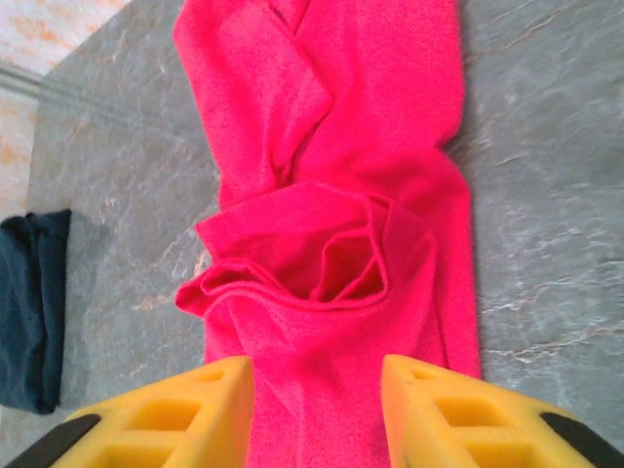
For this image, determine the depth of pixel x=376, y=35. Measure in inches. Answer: Roughly 7.1 inches.
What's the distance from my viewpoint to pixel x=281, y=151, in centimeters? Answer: The camera is 19.4 centimeters from pixel x=281, y=151.
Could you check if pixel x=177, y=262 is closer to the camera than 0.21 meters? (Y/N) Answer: N
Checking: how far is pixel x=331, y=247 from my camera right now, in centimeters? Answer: I'd estimate 16.3 centimeters.
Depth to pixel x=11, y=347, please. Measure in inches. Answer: Pixel x=11, y=347 sits about 16.6 inches away.
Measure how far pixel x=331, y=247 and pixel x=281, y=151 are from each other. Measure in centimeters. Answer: Around 6.1 centimeters, point to point.
